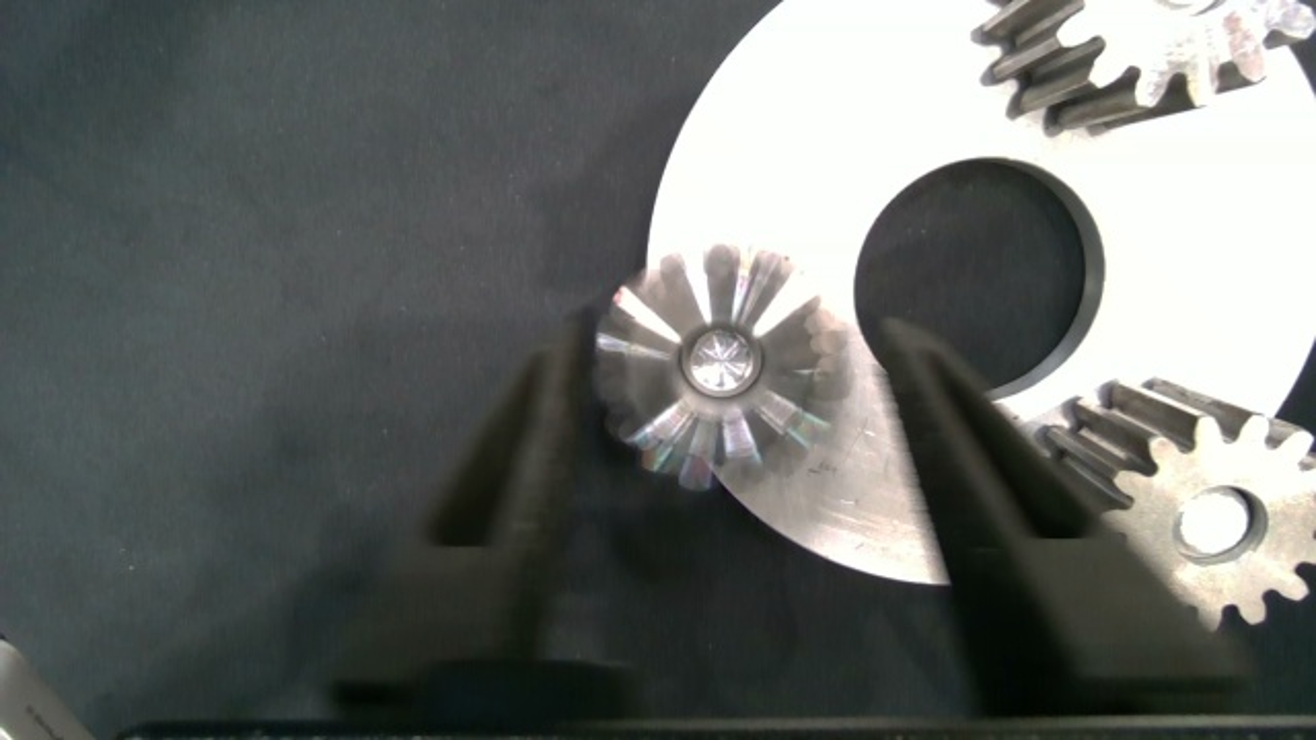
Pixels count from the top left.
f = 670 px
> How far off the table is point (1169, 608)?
8.3 cm
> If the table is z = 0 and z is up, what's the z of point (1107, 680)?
9.1 cm
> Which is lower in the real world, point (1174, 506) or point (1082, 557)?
point (1174, 506)
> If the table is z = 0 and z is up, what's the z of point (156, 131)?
0.0 cm
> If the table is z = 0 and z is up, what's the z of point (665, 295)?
2.4 cm
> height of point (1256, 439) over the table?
3.3 cm
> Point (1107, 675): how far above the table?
9.0 cm
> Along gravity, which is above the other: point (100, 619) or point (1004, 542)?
point (1004, 542)
